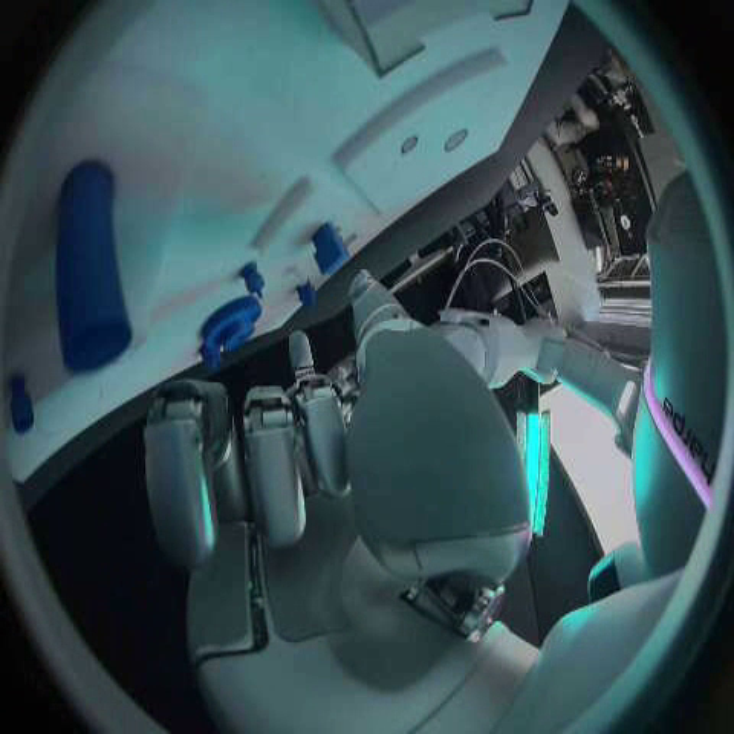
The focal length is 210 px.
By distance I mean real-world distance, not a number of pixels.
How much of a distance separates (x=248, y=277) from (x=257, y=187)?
0.213 feet

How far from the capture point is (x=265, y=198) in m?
0.084

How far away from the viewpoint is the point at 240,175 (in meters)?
0.062

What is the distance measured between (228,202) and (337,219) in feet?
0.308

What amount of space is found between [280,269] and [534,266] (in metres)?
1.502

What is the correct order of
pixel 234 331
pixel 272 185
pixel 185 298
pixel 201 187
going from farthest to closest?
1. pixel 234 331
2. pixel 185 298
3. pixel 272 185
4. pixel 201 187

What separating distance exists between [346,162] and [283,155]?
3.9cm

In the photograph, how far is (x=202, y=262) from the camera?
8.8 centimetres

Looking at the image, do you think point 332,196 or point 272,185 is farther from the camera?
point 332,196

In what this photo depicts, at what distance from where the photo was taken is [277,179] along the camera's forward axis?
3.09 inches

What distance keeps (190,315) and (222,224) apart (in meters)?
0.077

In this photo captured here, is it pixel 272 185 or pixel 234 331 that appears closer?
pixel 272 185

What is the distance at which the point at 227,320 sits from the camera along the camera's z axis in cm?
15.0

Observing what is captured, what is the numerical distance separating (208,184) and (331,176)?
0.068m

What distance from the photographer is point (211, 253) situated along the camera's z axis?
0.088 metres

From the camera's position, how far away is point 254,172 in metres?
0.065

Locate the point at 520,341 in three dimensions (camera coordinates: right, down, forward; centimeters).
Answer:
(26.8, -3.5, 28.5)

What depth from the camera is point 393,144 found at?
92 mm

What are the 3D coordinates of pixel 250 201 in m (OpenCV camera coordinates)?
(-0.054, -0.064, 0.079)

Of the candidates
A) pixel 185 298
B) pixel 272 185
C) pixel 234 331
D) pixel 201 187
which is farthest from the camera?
pixel 234 331

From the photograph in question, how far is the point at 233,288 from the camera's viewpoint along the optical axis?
137 millimetres

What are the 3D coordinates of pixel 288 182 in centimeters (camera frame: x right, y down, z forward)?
(-3.7, -7.5, 8.5)
